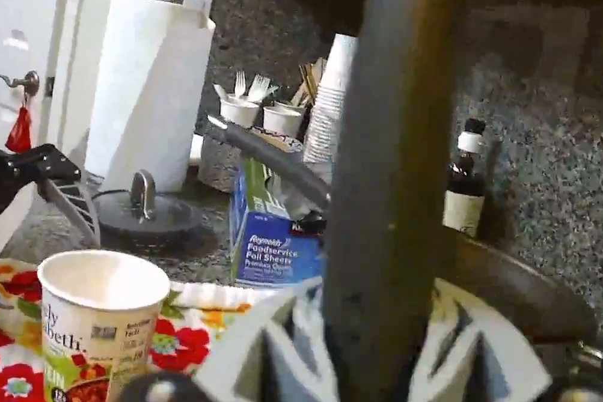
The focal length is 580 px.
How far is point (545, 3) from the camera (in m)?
0.81
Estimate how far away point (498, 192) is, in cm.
84.8
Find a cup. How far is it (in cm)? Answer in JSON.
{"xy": [104, 357], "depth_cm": 36.3}
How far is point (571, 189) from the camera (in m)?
0.70
